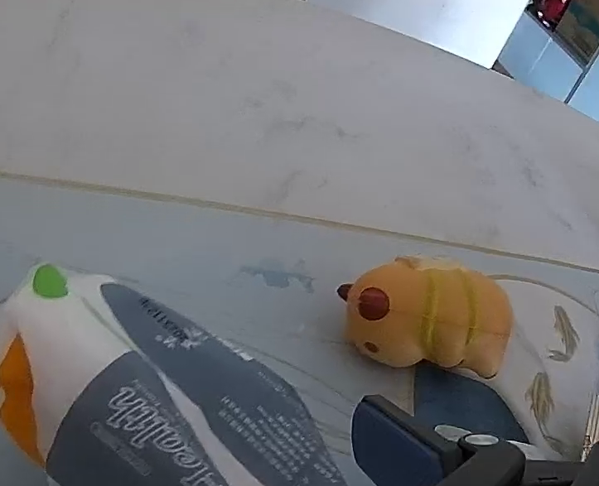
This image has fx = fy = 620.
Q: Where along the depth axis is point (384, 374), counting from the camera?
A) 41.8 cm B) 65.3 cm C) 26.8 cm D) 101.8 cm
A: C) 26.8 cm
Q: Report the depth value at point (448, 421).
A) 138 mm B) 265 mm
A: B) 265 mm
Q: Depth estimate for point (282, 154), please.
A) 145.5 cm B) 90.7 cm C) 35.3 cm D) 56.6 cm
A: C) 35.3 cm
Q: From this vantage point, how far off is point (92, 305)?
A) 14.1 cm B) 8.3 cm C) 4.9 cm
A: A) 14.1 cm
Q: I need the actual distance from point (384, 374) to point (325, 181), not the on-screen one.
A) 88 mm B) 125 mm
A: B) 125 mm
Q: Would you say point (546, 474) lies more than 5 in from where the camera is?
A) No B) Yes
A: A) No
